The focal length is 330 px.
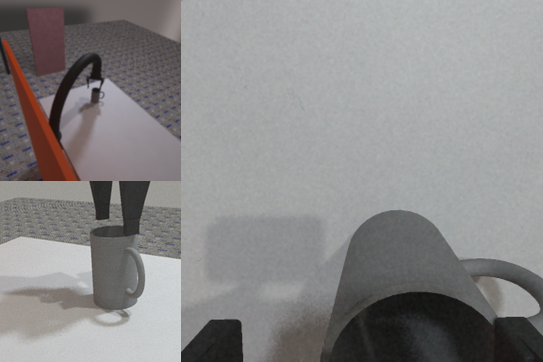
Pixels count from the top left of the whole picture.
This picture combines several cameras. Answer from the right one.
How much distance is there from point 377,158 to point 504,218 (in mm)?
91

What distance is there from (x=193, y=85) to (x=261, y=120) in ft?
0.15

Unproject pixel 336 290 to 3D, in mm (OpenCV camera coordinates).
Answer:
(-17, 73, 221)

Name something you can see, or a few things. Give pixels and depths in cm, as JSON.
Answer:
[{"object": "mug", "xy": [421, 317], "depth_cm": 19.7}]

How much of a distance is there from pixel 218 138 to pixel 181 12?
7.8 centimetres

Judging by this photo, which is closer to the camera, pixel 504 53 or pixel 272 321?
pixel 504 53

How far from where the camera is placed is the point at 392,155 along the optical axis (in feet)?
0.68

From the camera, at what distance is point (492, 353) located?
12.4 centimetres

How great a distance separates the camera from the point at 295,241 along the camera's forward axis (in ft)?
0.71

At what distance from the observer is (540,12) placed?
0.633ft

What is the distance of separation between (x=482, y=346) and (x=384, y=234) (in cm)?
6.4

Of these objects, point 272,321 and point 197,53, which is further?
point 272,321

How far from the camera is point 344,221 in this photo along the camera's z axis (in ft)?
0.70

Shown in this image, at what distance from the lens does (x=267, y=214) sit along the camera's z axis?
0.22 metres

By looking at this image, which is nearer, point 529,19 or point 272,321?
point 529,19

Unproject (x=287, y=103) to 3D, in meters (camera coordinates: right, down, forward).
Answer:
(-0.046, -0.048, 0.206)

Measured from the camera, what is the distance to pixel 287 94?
0.675ft

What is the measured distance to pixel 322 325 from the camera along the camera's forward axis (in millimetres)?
225
